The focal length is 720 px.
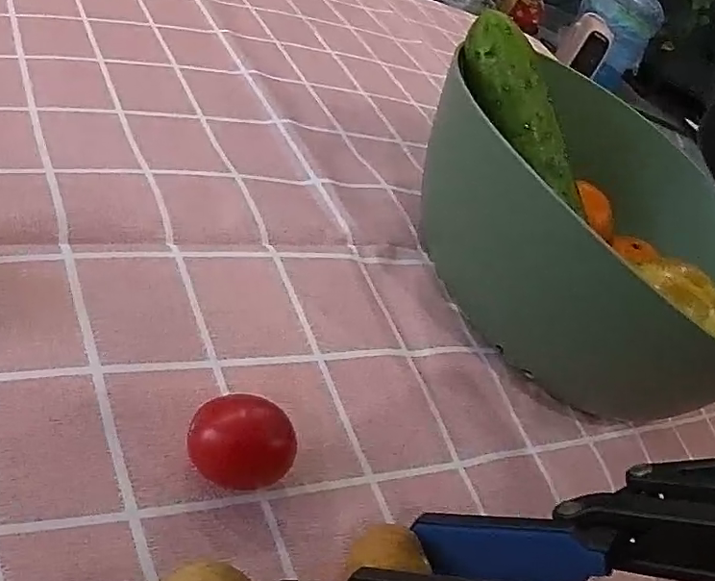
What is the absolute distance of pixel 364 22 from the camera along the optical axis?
1.643 ft

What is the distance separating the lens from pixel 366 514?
0.684ft

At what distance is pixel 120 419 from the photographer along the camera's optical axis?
0.624ft

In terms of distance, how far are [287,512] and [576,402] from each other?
133 millimetres

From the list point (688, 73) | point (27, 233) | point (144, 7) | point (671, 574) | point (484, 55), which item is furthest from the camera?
point (688, 73)

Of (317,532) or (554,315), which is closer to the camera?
(317,532)

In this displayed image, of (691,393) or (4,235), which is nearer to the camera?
(4,235)

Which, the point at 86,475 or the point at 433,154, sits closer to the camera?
the point at 86,475

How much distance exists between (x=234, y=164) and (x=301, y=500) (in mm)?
153

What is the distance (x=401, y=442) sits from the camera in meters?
0.23

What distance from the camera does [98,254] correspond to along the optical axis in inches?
9.03

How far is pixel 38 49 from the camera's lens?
1.001 ft

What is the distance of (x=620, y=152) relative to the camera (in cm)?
37.5

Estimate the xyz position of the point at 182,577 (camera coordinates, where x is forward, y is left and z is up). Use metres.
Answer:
(0.133, 0.035, -0.058)

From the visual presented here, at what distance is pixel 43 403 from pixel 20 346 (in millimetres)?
21

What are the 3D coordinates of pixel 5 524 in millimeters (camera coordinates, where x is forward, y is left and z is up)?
(154, 85, -56)

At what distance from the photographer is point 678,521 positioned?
0.16 metres

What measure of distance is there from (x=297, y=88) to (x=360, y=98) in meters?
0.04

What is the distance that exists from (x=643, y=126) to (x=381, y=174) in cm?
15.2

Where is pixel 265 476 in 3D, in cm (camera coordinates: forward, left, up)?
(18.7, 2.4, -5.0)

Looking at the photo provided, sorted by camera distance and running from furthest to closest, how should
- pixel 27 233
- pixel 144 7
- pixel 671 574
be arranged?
pixel 144 7 → pixel 27 233 → pixel 671 574

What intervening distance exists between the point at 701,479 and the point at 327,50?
33.8 centimetres

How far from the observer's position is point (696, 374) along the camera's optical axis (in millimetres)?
236
